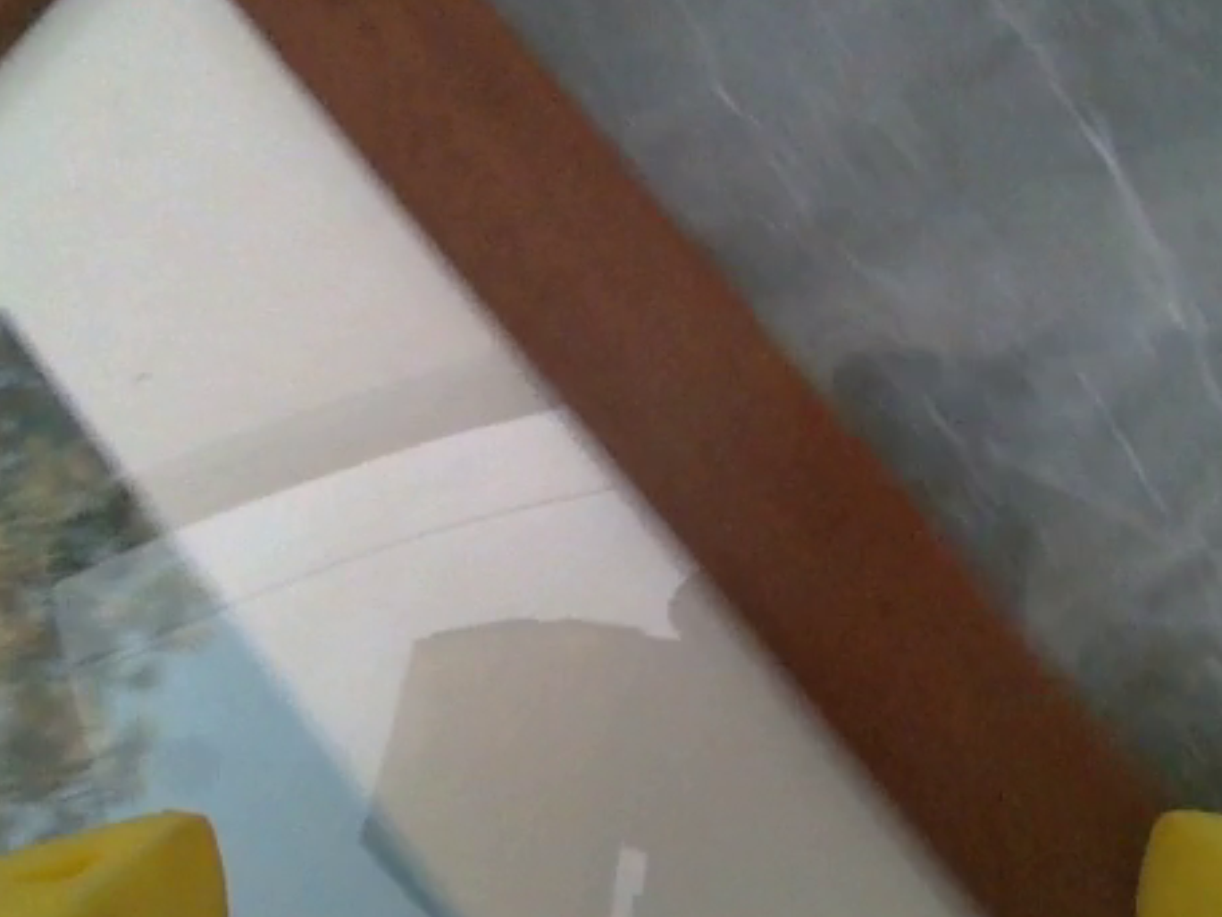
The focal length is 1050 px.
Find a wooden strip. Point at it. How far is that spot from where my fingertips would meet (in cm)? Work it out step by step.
Where the fingertips would meet: at (682, 865), depth ≈ 9.3 cm
Wooden strip: at (1022, 795), depth ≈ 11.2 cm
Ahead = object depth - fingertip depth = 11.2 - 9.3 = 1.9 cm
Right of the fingertips ≈ 3.6 cm
Down from the fingertips ≈ -0.1 cm
Total distance = √(ahead² + right² + down²) = √(1.9² + 3.6² + (-0.1)²) = 4.1 cm
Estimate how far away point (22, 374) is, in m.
0.137
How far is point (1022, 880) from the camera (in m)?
0.112
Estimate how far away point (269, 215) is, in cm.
12.9
